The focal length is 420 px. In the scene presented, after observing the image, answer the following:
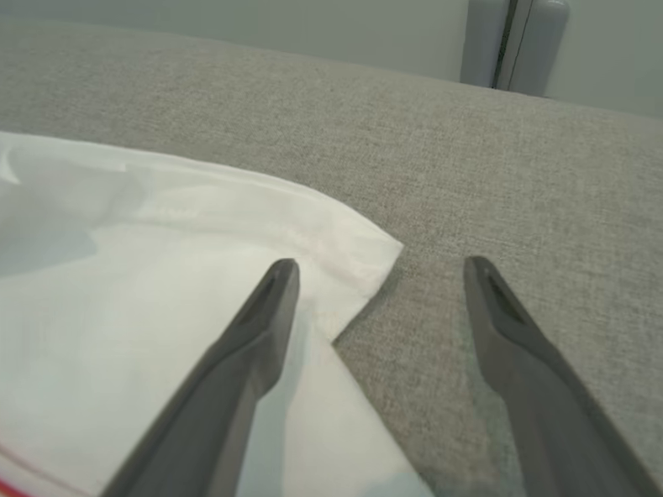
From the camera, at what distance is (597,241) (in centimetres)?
14.4

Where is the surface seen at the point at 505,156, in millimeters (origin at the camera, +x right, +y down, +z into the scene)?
(74, -39, 171)

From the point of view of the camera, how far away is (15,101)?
0.217m

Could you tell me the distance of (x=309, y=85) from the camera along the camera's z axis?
20.9cm

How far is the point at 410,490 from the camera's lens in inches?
4.18

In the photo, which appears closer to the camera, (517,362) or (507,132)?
(517,362)

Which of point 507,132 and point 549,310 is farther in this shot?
point 507,132

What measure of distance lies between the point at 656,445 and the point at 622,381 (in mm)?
18

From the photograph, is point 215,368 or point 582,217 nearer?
point 215,368

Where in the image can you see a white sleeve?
(80, 270)

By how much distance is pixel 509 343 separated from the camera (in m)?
0.081

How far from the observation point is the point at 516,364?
7.7 centimetres

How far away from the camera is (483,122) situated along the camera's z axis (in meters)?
0.184

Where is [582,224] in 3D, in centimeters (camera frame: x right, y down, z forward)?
(9.5, -0.9, 14.9)

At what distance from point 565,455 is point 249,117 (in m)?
0.180

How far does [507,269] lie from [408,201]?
0.045 metres

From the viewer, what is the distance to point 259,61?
22.3cm
